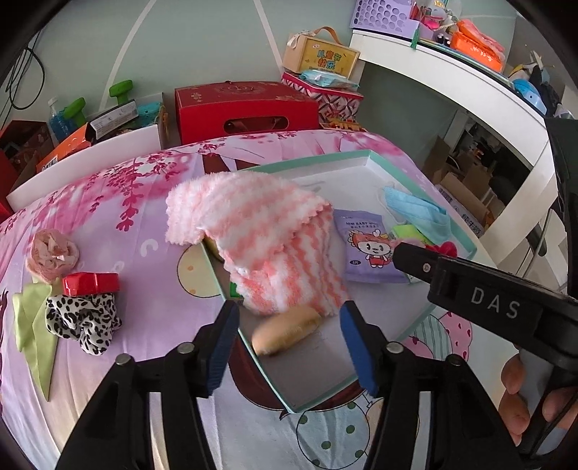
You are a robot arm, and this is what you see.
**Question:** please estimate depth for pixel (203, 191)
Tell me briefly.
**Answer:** I'd say 18.7 centimeters.

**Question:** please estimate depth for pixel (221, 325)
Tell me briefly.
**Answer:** I'd say 8.3 centimeters.

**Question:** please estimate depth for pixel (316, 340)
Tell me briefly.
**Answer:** I'd say 16.6 centimeters.

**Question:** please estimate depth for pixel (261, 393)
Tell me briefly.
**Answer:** I'd say 13.7 centimeters.

